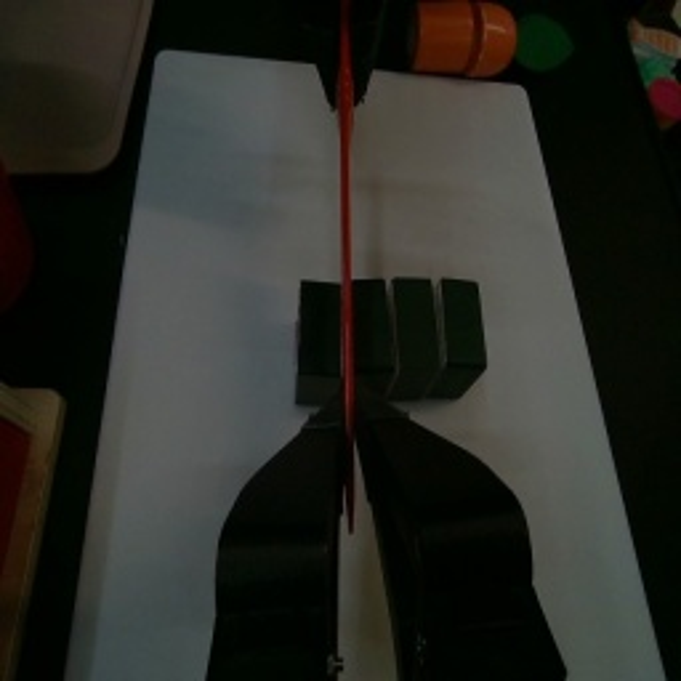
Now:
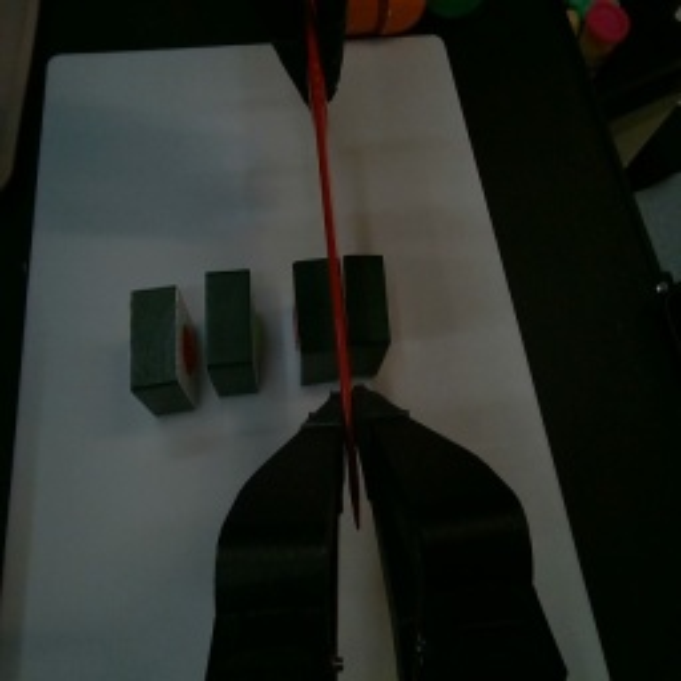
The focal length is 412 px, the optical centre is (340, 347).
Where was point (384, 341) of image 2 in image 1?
[476, 365]
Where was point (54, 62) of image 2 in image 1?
[161, 56]
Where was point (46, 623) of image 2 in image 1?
[123, 589]
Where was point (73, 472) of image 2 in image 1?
[156, 444]
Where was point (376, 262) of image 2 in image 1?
[471, 287]
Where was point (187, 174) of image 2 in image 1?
[280, 177]
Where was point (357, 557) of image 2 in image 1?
hidden
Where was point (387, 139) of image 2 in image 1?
[470, 174]
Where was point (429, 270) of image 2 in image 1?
[508, 305]
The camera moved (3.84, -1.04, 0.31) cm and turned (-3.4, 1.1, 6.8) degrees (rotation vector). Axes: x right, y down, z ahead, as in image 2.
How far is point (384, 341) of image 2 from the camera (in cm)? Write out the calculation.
Same point in image 1: (476, 365)
Lens distortion: small
Corrected for the turn = (476, 365) rotated by (3.4, -1.1, -6.8) degrees = (467, 325)
Parallax in x = 467 - 384 = 83 px
Pixels from centre = 467 - 340 = 127 px
Depth = (focal length * move right - pixels from centre * move ahead) / parallax = (412 * 3.84 - 127 * 0.31) / 83 = (1582.08 - 39.37) / 83 = 1542.71 / 83 = 18.6 cm
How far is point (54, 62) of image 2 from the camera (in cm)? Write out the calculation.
Same point in image 1: (161, 56)
Lens distortion: small, but non-square pixels can throw off triangulation
Estimated depth: about 25.3 cm
